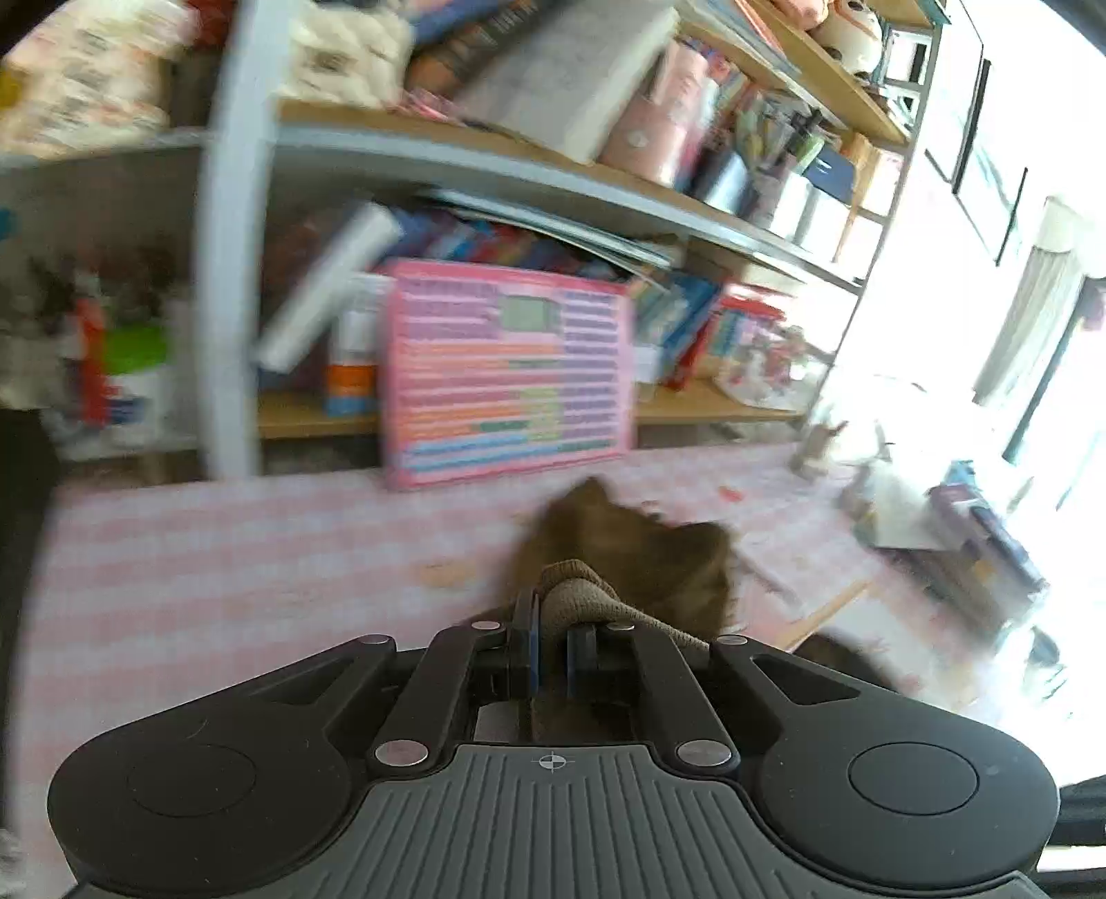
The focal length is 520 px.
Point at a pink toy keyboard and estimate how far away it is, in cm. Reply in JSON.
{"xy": [508, 371], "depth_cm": 46.3}
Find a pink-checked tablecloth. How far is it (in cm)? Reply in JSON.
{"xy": [242, 554], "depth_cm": 31.6}
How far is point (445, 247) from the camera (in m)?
0.443
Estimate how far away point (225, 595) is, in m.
0.284
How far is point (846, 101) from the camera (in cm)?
50.2
